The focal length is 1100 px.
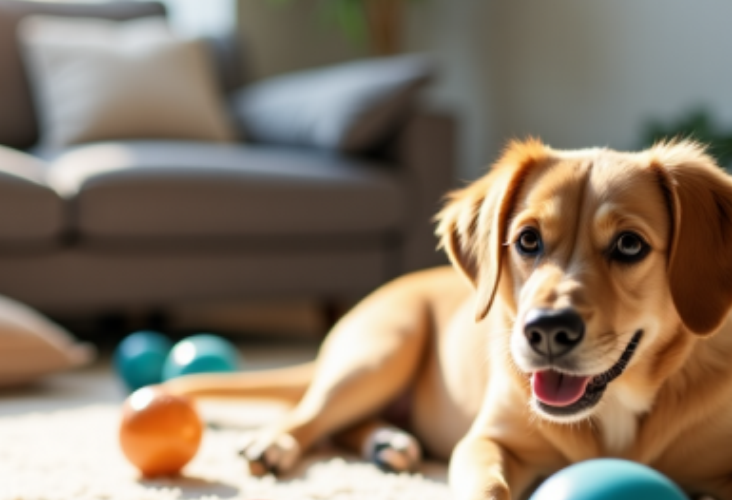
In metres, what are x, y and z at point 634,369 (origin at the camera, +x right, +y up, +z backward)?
(0.37, -0.17, -1.58)

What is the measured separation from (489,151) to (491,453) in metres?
3.93

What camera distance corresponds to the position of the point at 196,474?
6.26 feet

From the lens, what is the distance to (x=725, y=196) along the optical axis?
1.61m

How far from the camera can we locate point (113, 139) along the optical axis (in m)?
3.98

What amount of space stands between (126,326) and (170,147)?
43.4 inches

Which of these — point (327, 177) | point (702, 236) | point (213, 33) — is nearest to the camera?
point (702, 236)

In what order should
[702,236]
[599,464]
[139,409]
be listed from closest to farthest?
[599,464] → [702,236] → [139,409]

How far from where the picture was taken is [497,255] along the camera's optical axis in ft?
5.43

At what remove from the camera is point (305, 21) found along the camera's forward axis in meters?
5.67

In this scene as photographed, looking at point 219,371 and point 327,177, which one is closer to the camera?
point 219,371

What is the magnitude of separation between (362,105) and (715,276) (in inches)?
95.2

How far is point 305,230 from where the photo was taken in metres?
3.72

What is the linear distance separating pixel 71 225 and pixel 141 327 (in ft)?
4.31

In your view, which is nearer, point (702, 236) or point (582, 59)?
point (702, 236)

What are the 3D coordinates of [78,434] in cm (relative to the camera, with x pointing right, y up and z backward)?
(-59, -38, -222)

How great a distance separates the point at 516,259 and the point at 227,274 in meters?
2.11

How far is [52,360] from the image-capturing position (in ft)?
8.92

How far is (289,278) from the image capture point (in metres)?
3.77

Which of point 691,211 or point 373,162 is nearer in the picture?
point 691,211

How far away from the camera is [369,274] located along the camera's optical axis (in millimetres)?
3952

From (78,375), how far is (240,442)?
1104 millimetres

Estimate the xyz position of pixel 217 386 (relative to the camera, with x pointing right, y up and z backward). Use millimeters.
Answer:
(-302, -278, -2212)
